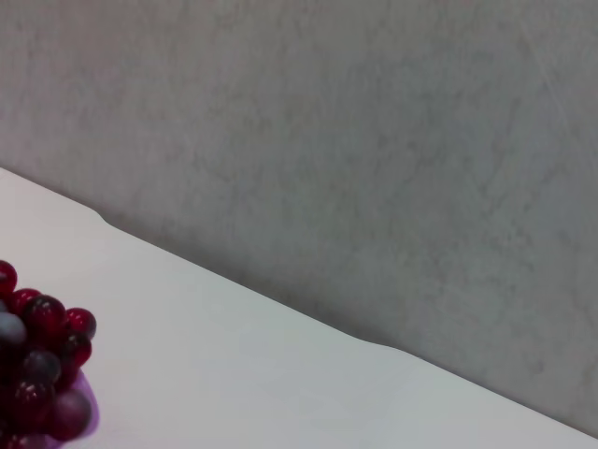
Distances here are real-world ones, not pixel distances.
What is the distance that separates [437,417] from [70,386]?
327mm

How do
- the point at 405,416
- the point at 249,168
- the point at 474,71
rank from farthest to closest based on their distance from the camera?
the point at 249,168 > the point at 474,71 > the point at 405,416

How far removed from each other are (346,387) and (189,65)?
0.400 m

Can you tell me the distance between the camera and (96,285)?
0.508 metres

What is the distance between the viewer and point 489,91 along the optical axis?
0.529m

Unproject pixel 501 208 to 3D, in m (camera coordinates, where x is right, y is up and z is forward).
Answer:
(0.184, 0.017, 0.535)

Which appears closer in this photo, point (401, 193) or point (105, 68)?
point (401, 193)

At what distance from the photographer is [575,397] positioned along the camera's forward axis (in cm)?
53.5

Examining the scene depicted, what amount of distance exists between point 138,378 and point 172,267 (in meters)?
0.222

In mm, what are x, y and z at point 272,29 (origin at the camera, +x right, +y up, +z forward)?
(-35, 209, 605)

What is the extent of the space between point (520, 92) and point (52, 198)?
54.1 cm

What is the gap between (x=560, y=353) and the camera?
1.748ft

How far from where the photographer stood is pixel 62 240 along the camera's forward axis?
58.2 cm

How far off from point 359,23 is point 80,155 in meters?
0.393

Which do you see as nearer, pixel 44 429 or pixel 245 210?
pixel 44 429

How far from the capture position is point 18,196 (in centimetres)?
66.4

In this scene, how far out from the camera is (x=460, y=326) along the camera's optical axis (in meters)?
0.569

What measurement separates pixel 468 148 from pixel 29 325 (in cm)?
41.8

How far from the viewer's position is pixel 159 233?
0.699 metres

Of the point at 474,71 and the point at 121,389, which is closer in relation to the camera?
the point at 121,389

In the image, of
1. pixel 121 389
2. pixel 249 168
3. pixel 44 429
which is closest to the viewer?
pixel 44 429

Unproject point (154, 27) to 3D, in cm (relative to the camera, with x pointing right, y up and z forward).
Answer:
(-17.5, 23.0, 66.2)

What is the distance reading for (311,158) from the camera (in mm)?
605
